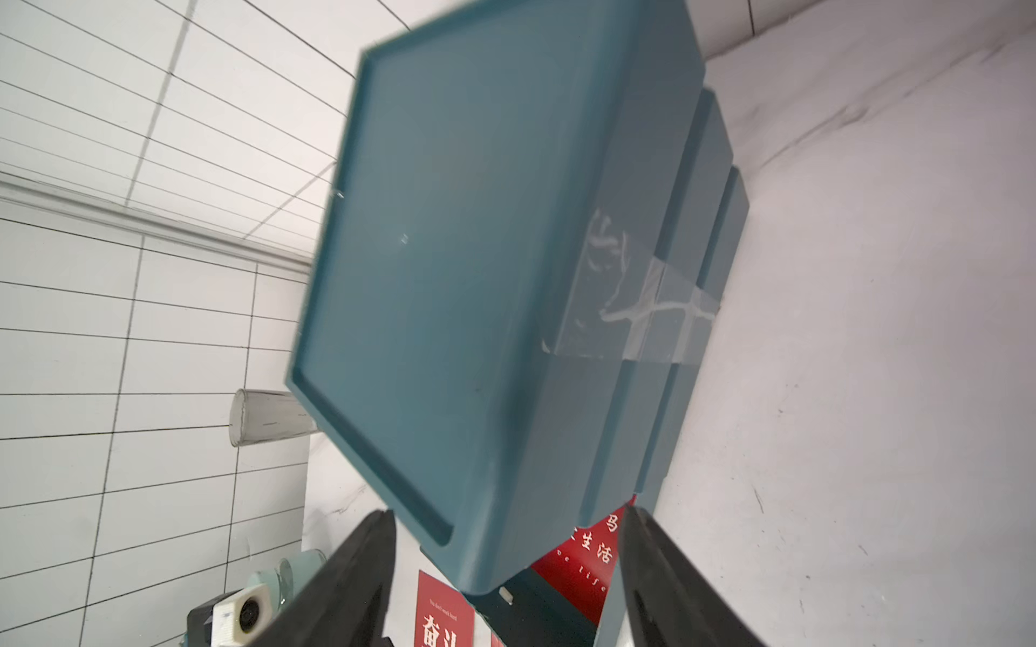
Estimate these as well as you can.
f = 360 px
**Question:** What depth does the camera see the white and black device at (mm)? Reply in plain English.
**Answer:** Looking through the camera, the white and black device is about 280 mm away.

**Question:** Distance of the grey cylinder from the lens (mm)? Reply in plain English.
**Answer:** Seen from the camera, the grey cylinder lies at a depth of 573 mm.

